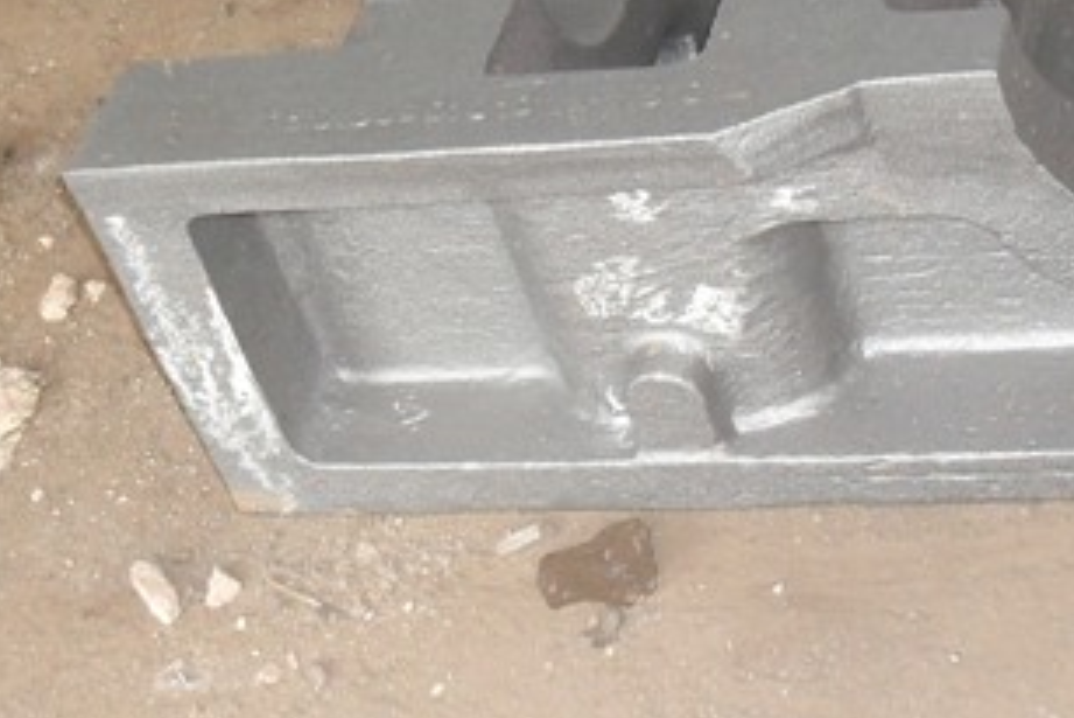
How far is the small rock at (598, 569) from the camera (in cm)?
155.7
